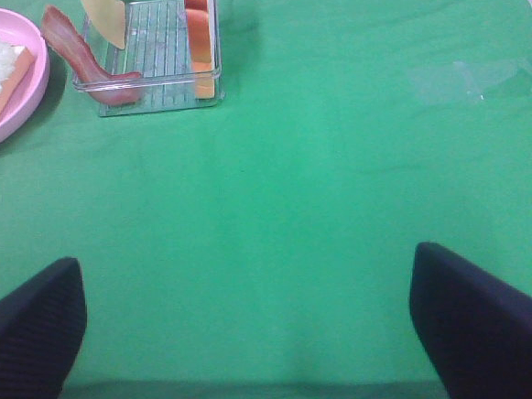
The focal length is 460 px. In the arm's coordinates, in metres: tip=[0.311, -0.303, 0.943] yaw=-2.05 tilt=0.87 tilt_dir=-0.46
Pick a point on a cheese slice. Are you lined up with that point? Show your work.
Cheese slice: at (105, 10)
Going straight down, the gripper lands at: (243, 380)
Gap right in the image ≈ -0.141 m
Gap up in the image ≈ 0.352 m
Image right, in the arm's axes = (cos(yaw), sin(yaw)) = (cos(-2.05), sin(-2.05)) = (-0.461, -0.887)
Image up, in the arm's axes = (-sin(yaw), cos(yaw)) = (0.887, -0.461)
Move = gap right × image right + gap up × image up = -0.141 × (-0.461, -0.887) + 0.352 × (0.887, -0.461) = (0.377, -0.037) m
New position = tip + move = (0.311, -0.303) + (0.377, -0.037) = (0.688, -0.340) m
Length of the move = √(0.377² + (-0.037)²) = 0.379 m
Lined up (within 0.02 m)? 0.379 ≥ 0.02, so no
